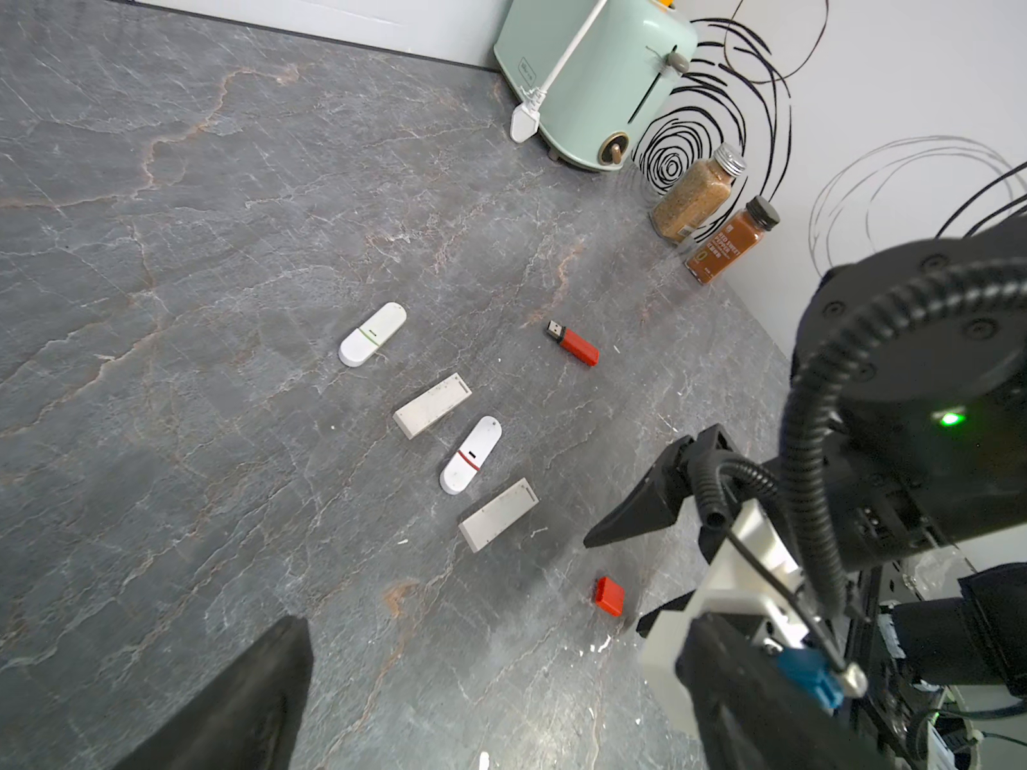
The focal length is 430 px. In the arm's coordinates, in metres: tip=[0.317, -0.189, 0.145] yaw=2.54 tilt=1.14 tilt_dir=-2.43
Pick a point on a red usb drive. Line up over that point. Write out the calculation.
Red usb drive: at (570, 341)
Where the gripper would land: (347, 670)
Gap right in the picture ≈ 0.146 m
Gap up in the picture ≈ 0.234 m
Picture right, in the arm's axes = (cos(yaw), sin(yaw)) = (cos(2.54), sin(2.54)) = (-0.824, 0.566)
Picture up, in the arm's axes = (-sin(yaw), cos(yaw)) = (-0.566, -0.824)
Move = gap right × picture right + gap up × picture up = 0.146 × (-0.824, 0.566) + 0.234 × (-0.566, -0.824) = (-0.253, -0.110) m
New position = tip + move = (0.317, -0.189) + (-0.253, -0.110) = (0.064, -0.299) m
Distance to move = √((-0.253)² + (-0.110)²) = 0.276 m
Lined up before moving (within 0.02 m)? 0.276 ≥ 0.02, so no
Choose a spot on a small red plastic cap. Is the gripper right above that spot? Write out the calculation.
Small red plastic cap: at (609, 595)
Where the gripper would land: (347, 670)
Gap right in the picture ≈ 0.158 m
Gap up in the picture ≈ 0.043 m
Picture right, in the arm's axes = (cos(yaw), sin(yaw)) = (cos(2.54), sin(2.54)) = (-0.824, 0.566)
Picture up, in the arm's axes = (-sin(yaw), cos(yaw)) = (-0.566, -0.824)
Move = gap right × picture right + gap up × picture up = 0.158 × (-0.824, 0.566) + 0.043 × (-0.566, -0.824) = (-0.155, 0.054) m
New position = tip + move = (0.317, -0.189) + (-0.155, 0.054) = (0.162, -0.135) m
Distance to move = √((-0.155)² + 0.054²) = 0.164 m
Lined up (within 0.02 m)? 0.164 ≥ 0.02, so no
